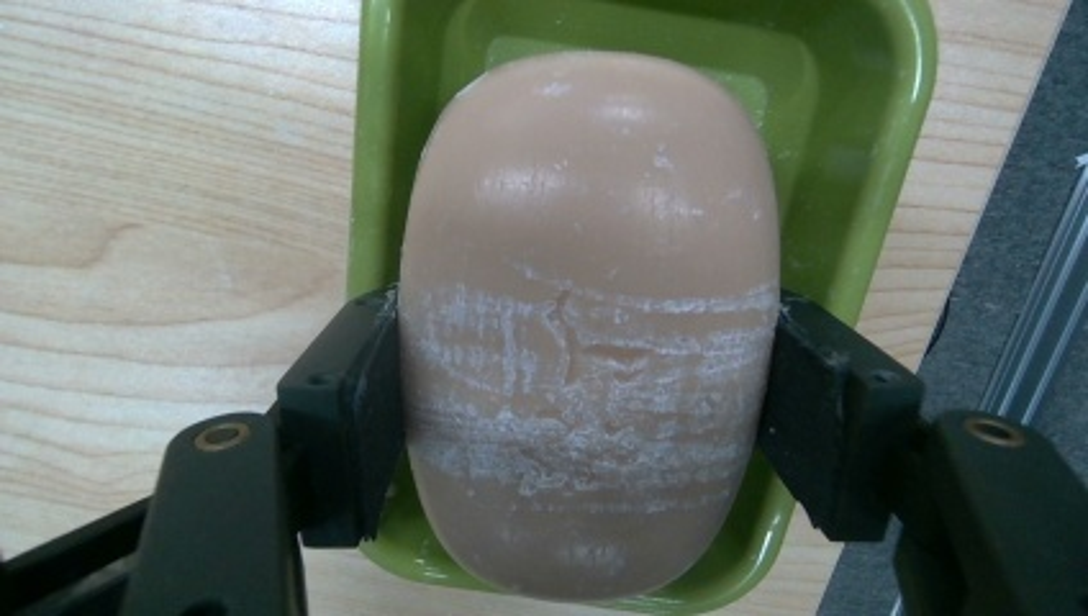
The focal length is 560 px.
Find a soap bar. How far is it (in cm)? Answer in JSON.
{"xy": [591, 255], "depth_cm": 6.8}
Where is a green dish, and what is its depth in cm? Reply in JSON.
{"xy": [824, 65], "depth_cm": 10.6}
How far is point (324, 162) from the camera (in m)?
0.128
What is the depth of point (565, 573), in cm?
8.1
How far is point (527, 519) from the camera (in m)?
0.079
